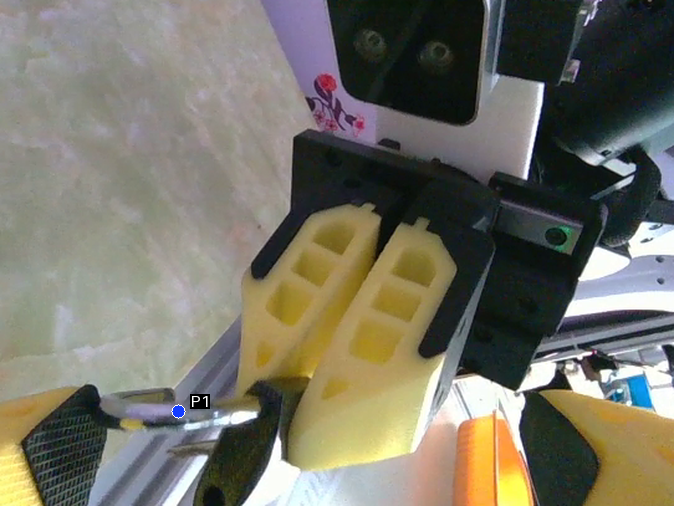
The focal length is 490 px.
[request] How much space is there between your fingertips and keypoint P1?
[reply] 27 mm
